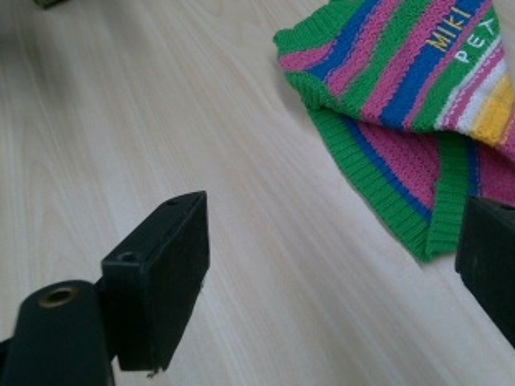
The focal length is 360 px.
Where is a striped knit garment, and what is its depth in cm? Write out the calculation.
Pixel: (391, 60)
Edge pixels: (331, 153), (504, 59)
Size in the image = √((504 - 331)² + (153 - 59)²) = 197 px
Physical size ≈ 12.7 cm
Distance = focal length × physical size / size in the image = 360 × 12.7 / 197 = 23.2 cm
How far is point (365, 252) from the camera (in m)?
0.19
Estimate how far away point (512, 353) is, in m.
0.16
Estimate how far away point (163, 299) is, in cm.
7.0
